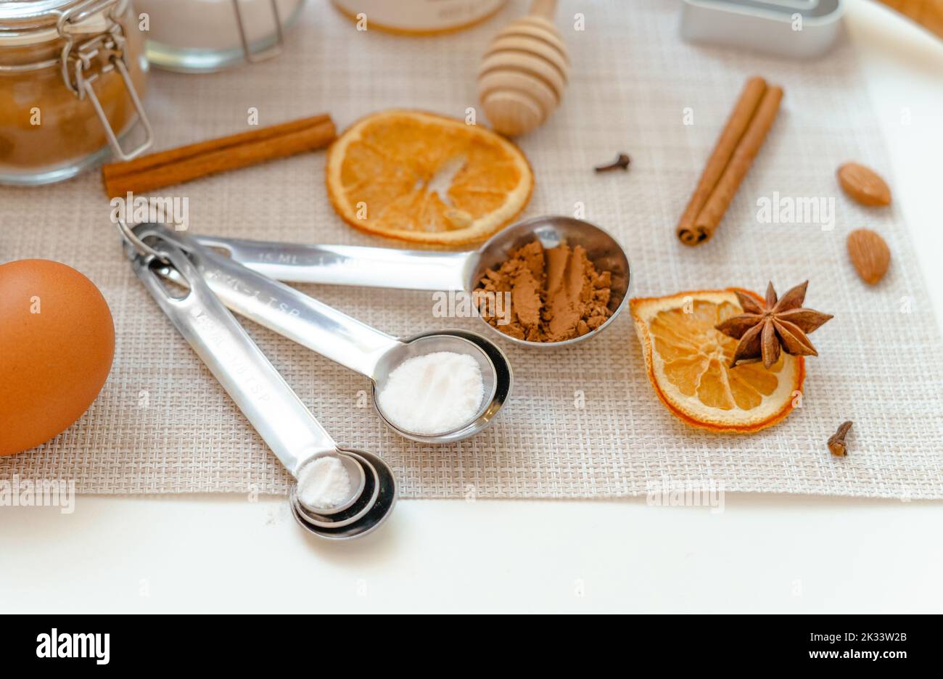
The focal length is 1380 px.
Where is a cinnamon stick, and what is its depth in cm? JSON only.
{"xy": [217, 156], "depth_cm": 39.9}
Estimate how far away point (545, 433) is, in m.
0.354
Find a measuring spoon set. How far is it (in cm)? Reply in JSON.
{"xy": [336, 334], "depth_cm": 36.0}
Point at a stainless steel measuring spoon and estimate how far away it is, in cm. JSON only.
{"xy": [434, 261], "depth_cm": 37.5}
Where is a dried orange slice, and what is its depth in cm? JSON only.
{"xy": [426, 178], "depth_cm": 40.2}
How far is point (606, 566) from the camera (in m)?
0.338
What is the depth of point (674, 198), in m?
0.401
